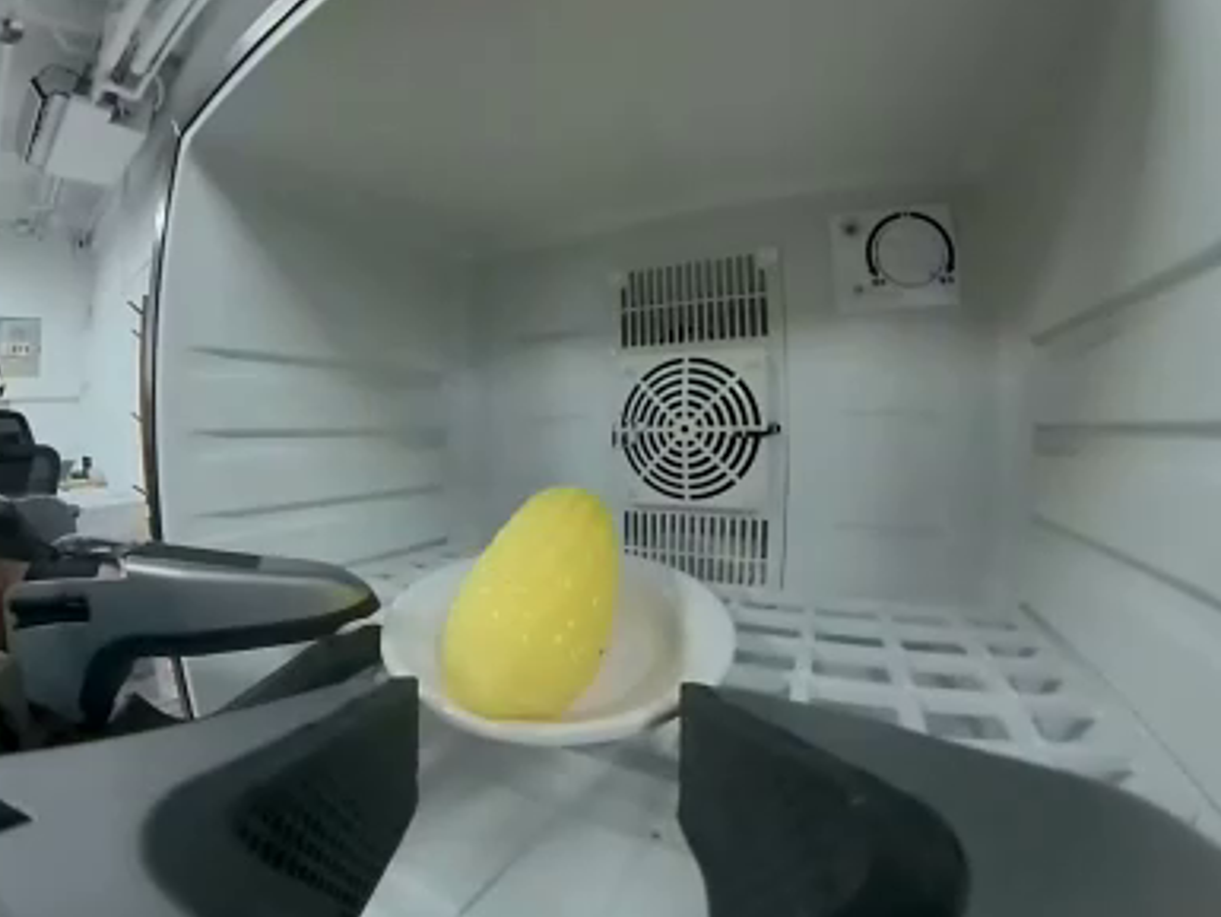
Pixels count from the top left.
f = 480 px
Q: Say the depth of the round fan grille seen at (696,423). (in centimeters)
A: 26.5
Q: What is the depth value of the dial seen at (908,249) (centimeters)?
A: 20.3
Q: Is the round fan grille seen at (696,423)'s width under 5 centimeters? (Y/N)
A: N
